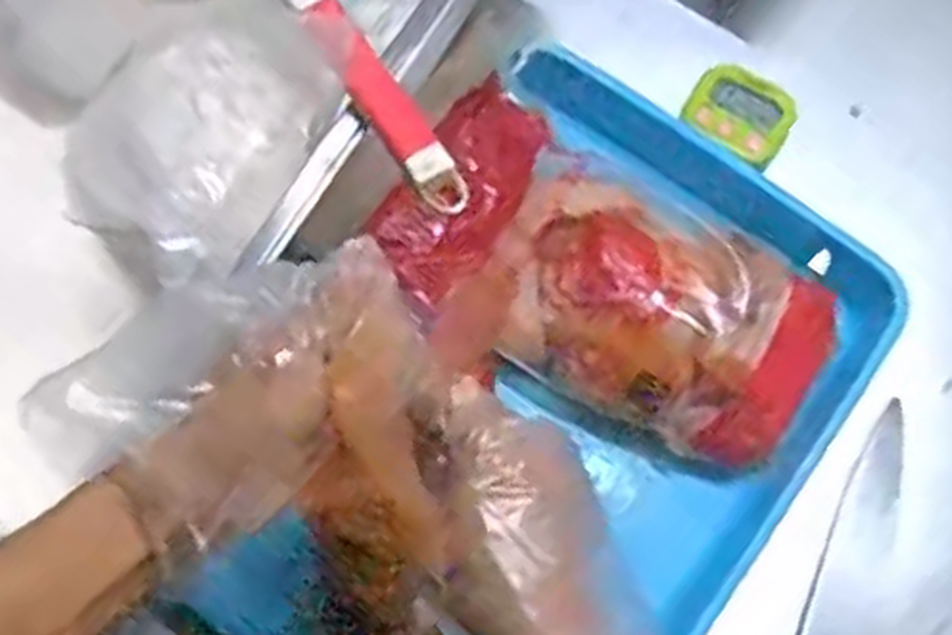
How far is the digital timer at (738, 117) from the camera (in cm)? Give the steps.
Edge pixels: (695, 83), (785, 141)
True size ≈ 6.9 cm
Size in pixels = √((785 - 695)² + (141 - 83)²) = 107 px
Focal length ≈ 1110 px
Distance = focal length × true size / size in pixels = 1110 × 6.9 / 107 = 71.6 cm
